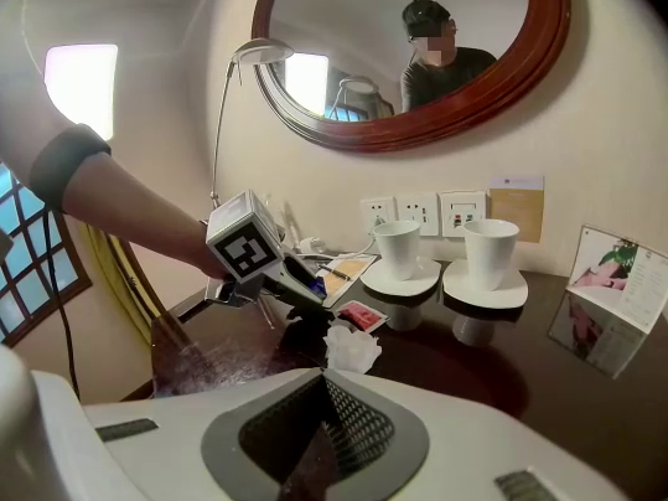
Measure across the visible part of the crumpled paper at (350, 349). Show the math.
True span ≈ 6.2 cm
Edge pixels: (326, 344), (377, 356)
Span in pixels = √((377 − 326)² + (356 − 344)²) = 52 px
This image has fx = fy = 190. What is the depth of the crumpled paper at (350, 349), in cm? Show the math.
Depth = focal length × true span ÷ span in pixels = 190 × 6.2 ÷ 52 = 22.7 cm
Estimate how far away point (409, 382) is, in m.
0.173
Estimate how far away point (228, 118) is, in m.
0.633
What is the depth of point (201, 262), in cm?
22.7
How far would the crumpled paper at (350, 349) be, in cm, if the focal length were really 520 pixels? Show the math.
Depth = focal length × true span ÷ span in pixels = 520 × 6.2 ÷ 52 = 62.0 cm
